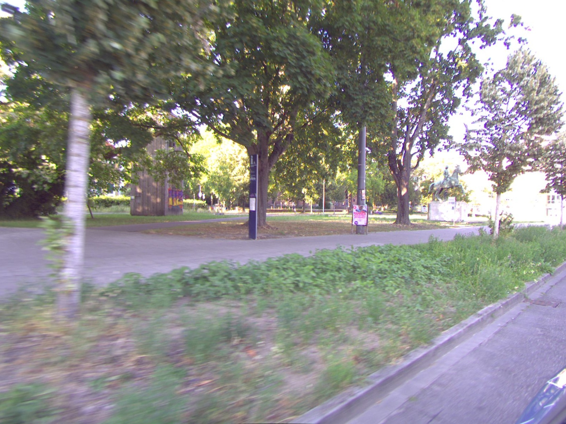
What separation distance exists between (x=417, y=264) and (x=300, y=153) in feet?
53.5

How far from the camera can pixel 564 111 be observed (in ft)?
41.3

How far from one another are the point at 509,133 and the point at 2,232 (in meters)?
17.3

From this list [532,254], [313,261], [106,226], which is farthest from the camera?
[106,226]

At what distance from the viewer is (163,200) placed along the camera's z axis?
27738 millimetres

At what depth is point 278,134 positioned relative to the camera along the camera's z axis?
15.8m

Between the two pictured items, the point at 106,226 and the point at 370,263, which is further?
the point at 106,226

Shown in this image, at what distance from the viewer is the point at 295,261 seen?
23.0ft

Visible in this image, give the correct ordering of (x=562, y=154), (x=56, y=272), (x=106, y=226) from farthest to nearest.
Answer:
1. (x=562, y=154)
2. (x=106, y=226)
3. (x=56, y=272)

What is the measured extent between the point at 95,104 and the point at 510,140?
46.7 feet

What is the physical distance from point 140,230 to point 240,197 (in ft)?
111

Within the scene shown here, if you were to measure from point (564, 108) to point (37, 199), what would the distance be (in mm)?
25092

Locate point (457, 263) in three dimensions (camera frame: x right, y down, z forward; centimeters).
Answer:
(377, 107, 769)

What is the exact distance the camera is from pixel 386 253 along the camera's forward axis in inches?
301

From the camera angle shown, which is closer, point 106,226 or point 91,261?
point 91,261

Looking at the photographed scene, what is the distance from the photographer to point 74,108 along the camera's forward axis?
3532 mm

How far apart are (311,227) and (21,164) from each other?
14.8 m

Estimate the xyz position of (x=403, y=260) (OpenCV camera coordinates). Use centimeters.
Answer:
(258, 100, 764)

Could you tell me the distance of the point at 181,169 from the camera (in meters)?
25.3

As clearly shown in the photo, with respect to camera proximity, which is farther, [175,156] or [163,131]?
[175,156]

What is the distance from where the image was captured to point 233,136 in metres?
9.60

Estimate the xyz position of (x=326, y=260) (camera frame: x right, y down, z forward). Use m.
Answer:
(0.81, 0.87, 6.59)

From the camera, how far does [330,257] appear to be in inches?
272
